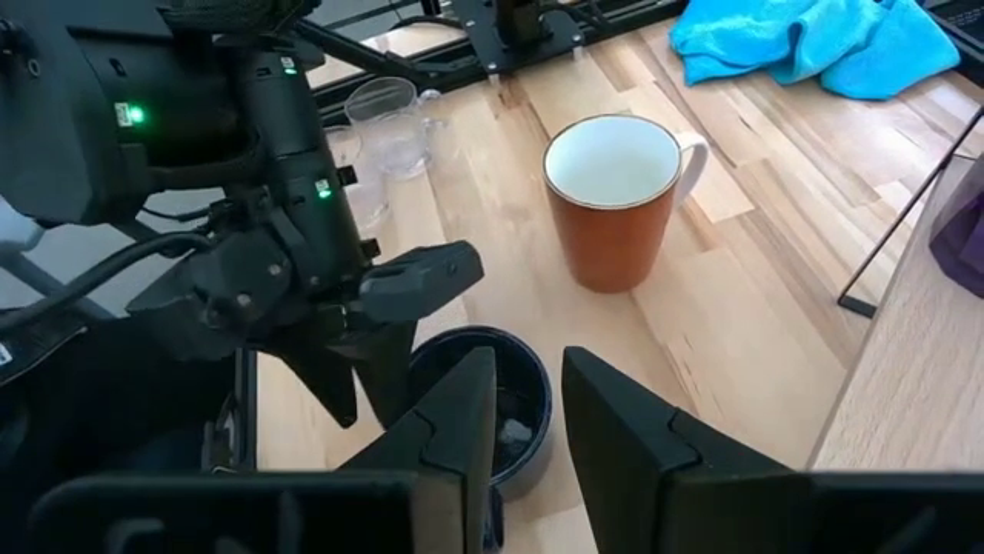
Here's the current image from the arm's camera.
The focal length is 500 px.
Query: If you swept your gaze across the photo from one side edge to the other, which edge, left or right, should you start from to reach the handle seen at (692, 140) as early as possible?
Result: Right
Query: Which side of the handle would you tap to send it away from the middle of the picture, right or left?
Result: Left
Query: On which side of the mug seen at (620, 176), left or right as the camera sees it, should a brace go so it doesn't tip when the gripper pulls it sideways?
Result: Left
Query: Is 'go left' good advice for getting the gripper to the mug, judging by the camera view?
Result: No
